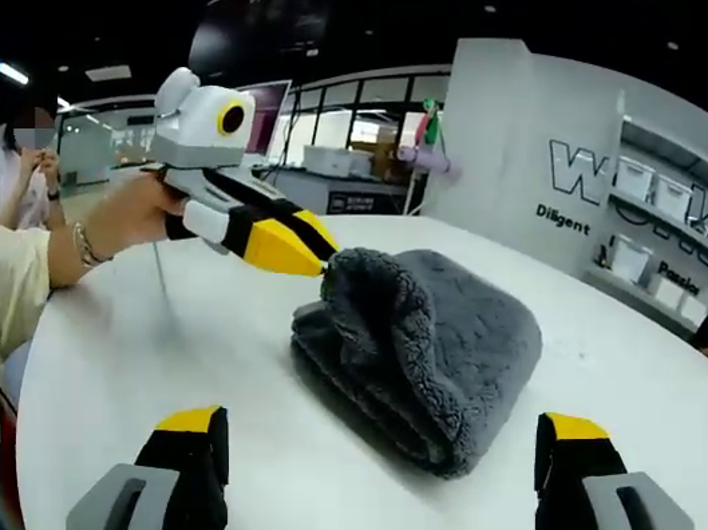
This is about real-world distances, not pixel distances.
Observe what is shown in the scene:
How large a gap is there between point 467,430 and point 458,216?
267.6 centimetres

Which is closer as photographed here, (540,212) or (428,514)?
(428,514)

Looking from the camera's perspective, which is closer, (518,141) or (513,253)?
(513,253)

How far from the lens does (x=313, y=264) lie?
17.1cm

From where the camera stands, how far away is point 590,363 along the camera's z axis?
0.922 feet

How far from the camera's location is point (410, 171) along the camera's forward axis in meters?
2.707

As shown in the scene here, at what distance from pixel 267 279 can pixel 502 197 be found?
2.483 m

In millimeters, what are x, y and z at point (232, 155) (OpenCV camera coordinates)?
(-102, -91, 208)

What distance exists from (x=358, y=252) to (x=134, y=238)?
19.4 centimetres

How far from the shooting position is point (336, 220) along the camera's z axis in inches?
30.51

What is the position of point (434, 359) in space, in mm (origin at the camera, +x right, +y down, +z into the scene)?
(46, 54, 151)

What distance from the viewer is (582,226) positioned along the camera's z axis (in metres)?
1.818

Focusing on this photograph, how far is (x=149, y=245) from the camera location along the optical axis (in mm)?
422

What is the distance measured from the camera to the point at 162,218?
19.8 centimetres

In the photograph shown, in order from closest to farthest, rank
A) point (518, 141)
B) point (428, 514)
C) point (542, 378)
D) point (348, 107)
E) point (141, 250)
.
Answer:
point (428, 514) → point (542, 378) → point (141, 250) → point (518, 141) → point (348, 107)

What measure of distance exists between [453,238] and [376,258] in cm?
72.3

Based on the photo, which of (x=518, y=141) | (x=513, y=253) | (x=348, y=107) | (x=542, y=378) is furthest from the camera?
(x=348, y=107)

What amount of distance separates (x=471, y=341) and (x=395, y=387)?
64 mm

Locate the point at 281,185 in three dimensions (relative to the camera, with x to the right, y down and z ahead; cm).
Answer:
(-71.1, -78.3, 263.9)

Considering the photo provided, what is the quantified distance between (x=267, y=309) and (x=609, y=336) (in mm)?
605

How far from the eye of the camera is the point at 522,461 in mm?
149

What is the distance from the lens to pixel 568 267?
1954 millimetres

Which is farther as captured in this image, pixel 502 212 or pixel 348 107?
pixel 348 107
